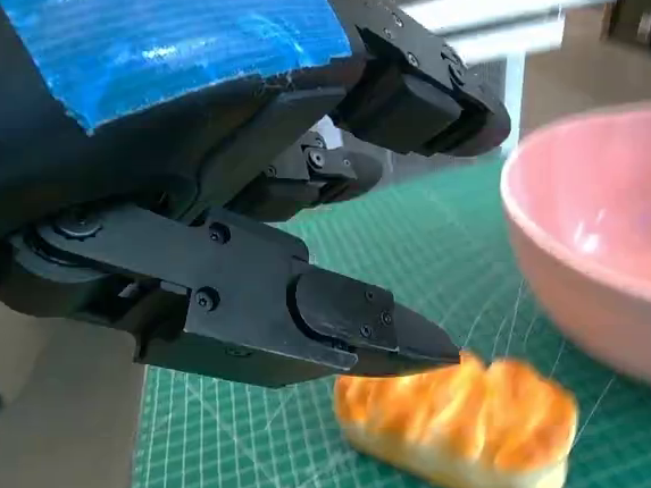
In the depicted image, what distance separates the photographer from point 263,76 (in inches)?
2.48

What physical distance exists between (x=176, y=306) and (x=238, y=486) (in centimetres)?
20.0

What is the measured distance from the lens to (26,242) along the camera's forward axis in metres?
0.06

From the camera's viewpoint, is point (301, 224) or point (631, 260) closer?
point (631, 260)

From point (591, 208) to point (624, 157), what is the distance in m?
0.04

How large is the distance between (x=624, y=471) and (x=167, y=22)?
0.846 feet

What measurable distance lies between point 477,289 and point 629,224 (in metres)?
0.11

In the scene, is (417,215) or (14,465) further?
(14,465)

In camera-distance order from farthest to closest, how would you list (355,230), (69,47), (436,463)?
(355,230), (436,463), (69,47)

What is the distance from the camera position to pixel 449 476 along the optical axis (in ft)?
0.65

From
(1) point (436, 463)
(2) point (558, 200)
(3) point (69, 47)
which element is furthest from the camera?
(2) point (558, 200)

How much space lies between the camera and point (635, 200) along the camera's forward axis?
0.956 ft

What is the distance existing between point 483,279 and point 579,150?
4.31 inches

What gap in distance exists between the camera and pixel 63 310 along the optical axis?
0.07 metres

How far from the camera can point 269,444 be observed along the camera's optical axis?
249 mm

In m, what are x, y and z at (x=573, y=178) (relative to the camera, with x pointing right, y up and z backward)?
(0.162, 0.043, -0.287)

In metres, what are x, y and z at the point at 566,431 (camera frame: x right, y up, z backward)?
(0.100, -0.078, -0.182)

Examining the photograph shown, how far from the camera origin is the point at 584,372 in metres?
0.25

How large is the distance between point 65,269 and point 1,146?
0.061 feet

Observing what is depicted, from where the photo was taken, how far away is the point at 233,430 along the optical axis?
26.0 centimetres

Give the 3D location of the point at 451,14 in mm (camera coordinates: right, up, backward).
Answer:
(260, 474, -904)

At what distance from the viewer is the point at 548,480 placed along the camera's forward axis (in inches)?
7.16

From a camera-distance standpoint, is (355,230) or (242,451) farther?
(355,230)
